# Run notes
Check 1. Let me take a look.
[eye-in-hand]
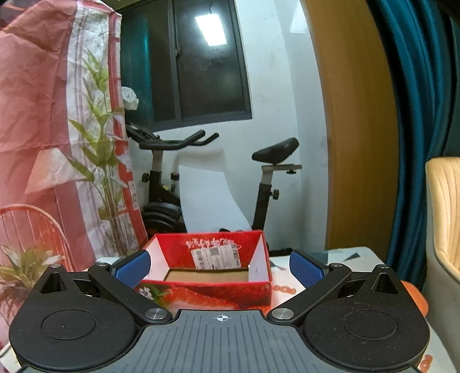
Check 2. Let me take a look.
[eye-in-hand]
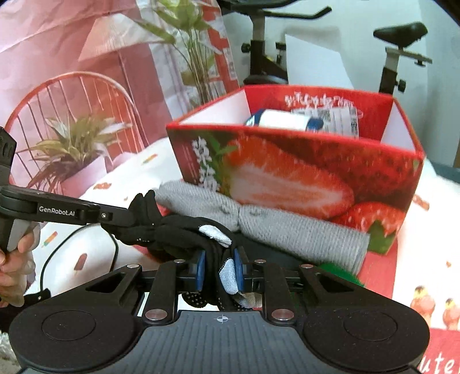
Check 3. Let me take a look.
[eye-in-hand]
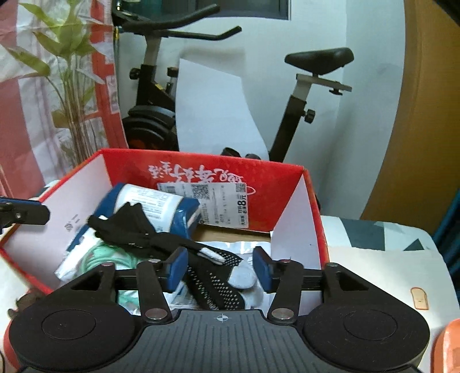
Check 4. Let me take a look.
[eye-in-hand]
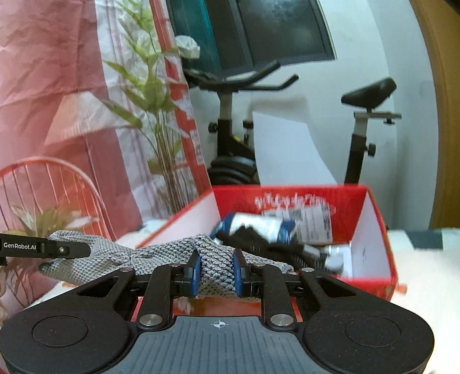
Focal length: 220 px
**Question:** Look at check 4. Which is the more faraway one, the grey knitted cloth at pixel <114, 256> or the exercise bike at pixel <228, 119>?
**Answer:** The exercise bike.

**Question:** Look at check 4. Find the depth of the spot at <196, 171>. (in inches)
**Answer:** 35.6 in.

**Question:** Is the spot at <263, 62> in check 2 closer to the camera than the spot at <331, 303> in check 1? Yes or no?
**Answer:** No.

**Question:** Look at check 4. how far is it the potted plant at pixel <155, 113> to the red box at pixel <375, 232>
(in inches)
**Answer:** 28.5 in.

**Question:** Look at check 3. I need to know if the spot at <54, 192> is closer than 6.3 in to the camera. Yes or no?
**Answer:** No.

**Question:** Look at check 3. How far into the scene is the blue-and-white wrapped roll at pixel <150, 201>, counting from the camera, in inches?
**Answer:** 10.8 in.

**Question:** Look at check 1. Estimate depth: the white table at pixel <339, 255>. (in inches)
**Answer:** 23.4 in.

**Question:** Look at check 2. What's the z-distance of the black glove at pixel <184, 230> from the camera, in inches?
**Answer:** 6.6 in.

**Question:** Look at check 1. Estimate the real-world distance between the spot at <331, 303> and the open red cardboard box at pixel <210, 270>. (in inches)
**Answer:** 22.3 in.

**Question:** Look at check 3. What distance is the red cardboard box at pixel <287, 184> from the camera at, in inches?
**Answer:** 10.4 in.

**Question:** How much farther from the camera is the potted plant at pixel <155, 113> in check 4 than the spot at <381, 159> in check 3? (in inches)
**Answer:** 9.5 in.

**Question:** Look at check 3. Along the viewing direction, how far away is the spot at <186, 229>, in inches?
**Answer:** 10.1 in.

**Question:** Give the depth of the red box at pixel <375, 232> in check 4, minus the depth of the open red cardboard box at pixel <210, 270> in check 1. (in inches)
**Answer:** -14.5 in.

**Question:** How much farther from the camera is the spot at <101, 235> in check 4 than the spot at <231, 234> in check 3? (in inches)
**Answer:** 8.4 in.

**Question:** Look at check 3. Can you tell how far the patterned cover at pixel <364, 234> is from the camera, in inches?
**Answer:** 13.0 in.

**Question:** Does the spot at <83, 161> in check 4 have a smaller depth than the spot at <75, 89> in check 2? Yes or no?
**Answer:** No.

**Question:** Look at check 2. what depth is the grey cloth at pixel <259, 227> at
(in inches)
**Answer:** 9.1 in.

